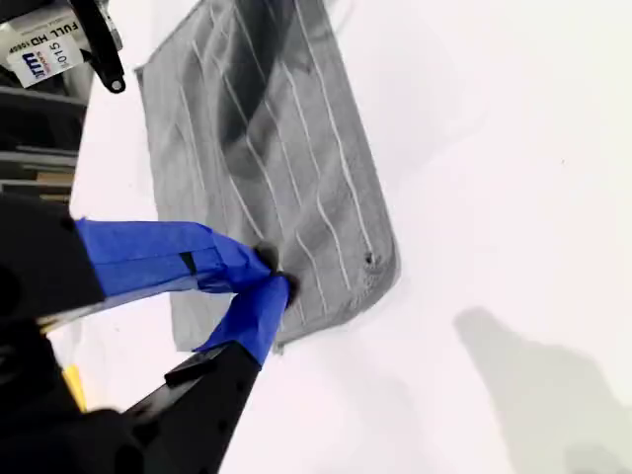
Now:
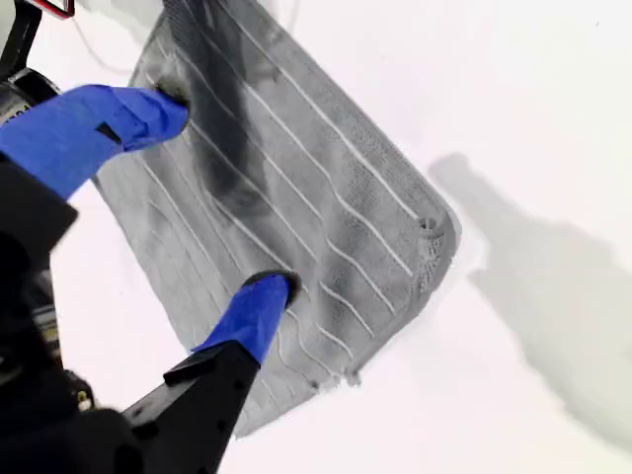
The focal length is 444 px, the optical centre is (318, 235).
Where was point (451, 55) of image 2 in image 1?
[448, 128]
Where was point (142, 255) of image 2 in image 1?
[155, 162]
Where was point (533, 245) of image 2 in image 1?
[444, 315]
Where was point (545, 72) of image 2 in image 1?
[510, 182]
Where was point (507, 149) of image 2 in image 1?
[456, 229]
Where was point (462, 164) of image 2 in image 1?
[420, 223]
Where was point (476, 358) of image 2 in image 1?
[370, 380]
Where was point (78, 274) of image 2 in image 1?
[100, 149]
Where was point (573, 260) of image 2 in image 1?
[467, 342]
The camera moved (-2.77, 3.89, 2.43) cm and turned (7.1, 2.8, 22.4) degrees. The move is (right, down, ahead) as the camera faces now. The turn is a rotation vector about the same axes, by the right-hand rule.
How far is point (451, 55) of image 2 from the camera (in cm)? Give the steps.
In image 1: (448, 128)
Lens distortion: small
Without the rotation = (448, 128) rotated by (-7.1, -2.8, -22.4) degrees = (384, 149)
Shift in y = 149 − 55 = 94 px
Pixels from centre = 149 − 235 = -86 px
Depth = (focal length × move down − pixels from centre × move ahead) ÷ shift = (444 × 3.89 − (-86) × 2.43) ÷ 94 = (1727.16 − (-208.98)) ÷ 94 = 1936.14 ÷ 94 = 20.6 cm
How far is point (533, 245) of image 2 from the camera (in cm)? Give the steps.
In image 1: (444, 315)
Lens distortion: small
Without the rotation = (444, 315) rotated by (-7.1, -2.8, -22.4) degrees = (456, 319)
Shift in x = 456 − 533 = -77 px
Pixels from centre = 456 − 318 = 138 px
Depth = (focal length × move right − pixels from centre × move ahead) ÷ shift = (444 × (-2.77) − 138 × 2.43) ÷ (-77) = (-1229.88 − 335.34) ÷ (-77) = -1565.22 ÷ (-77) = 20.3 cm
